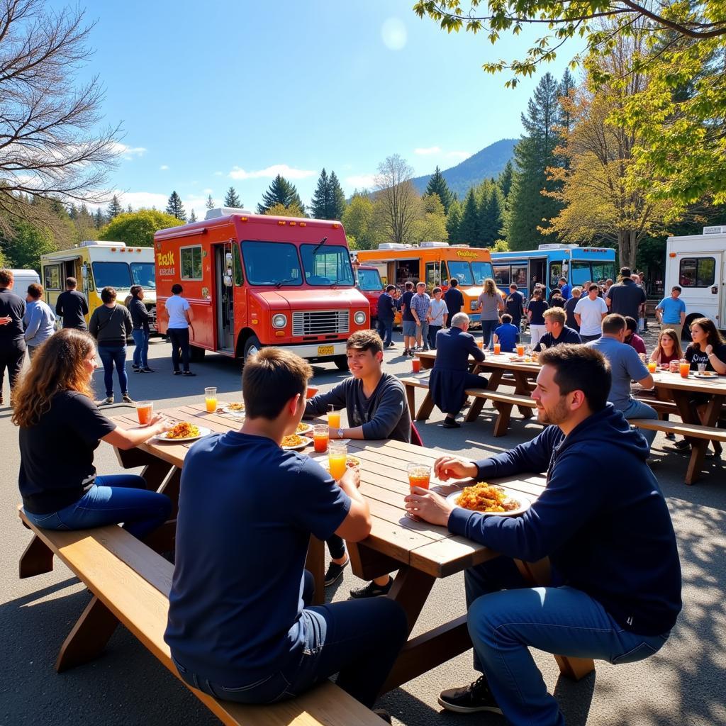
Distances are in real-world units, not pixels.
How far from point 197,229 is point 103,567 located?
35.4ft

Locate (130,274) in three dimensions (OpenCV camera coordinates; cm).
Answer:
(-765, -292, 1909)

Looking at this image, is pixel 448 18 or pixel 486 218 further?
pixel 486 218

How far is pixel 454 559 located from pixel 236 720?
3.02ft

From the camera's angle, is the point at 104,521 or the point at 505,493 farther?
the point at 104,521

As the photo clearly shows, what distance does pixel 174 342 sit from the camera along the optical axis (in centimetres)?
1252

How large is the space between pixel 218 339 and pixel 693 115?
10.0 m

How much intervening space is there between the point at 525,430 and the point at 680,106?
7020mm

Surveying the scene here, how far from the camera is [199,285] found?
1307 cm

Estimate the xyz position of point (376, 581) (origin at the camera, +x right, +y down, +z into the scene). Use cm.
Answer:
(8, 139, 371)

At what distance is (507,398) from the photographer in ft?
24.9

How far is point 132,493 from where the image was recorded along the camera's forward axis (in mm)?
3604

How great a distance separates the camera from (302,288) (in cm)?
1190

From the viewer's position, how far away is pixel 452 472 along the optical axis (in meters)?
2.96

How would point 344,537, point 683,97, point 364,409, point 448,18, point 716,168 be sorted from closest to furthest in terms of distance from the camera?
point 344,537, point 364,409, point 448,18, point 716,168, point 683,97

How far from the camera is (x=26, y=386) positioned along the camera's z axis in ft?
10.6

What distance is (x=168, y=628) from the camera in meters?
2.04

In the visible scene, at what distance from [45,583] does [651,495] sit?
3.78m

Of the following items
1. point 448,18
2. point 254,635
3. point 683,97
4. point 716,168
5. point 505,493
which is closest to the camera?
point 254,635

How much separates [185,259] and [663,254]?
34018mm

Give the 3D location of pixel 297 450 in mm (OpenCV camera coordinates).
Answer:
(-404, 540, 3582)

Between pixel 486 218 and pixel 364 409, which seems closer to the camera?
pixel 364 409

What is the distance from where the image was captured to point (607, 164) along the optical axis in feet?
85.1
